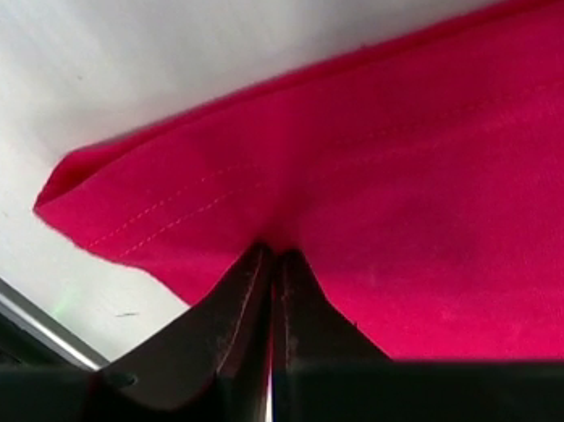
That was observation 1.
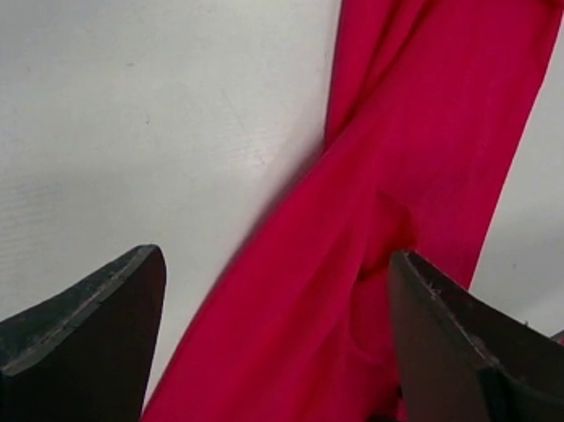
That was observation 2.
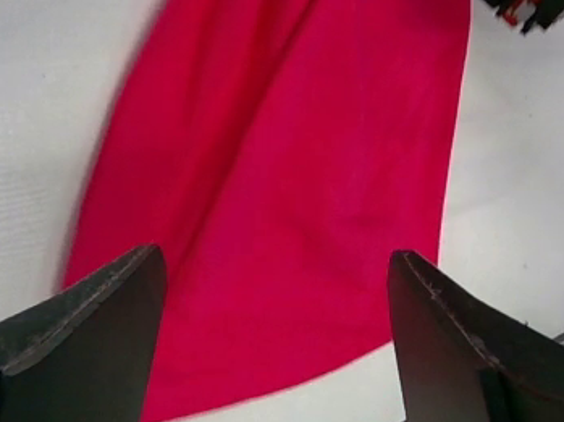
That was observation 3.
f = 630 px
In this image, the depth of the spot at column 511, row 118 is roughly 43.5 centimeters.
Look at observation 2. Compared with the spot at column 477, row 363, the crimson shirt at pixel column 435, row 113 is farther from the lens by 30.7 centimeters.
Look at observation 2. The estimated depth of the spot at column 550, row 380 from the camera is 7.2 centimeters.
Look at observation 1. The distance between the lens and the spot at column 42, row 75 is 12.1 centimeters.
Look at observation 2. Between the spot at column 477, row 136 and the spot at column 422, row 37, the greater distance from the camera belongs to the spot at column 477, row 136.
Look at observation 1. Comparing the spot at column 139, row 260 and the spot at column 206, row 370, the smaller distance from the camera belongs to the spot at column 206, row 370.
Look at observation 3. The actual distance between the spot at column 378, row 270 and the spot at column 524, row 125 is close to 16.5 centimeters.
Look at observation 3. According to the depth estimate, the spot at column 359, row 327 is 39.1 centimeters from the camera.
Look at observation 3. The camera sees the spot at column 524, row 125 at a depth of 44.7 centimeters.
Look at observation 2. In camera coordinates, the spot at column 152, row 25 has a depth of 26.6 centimeters.
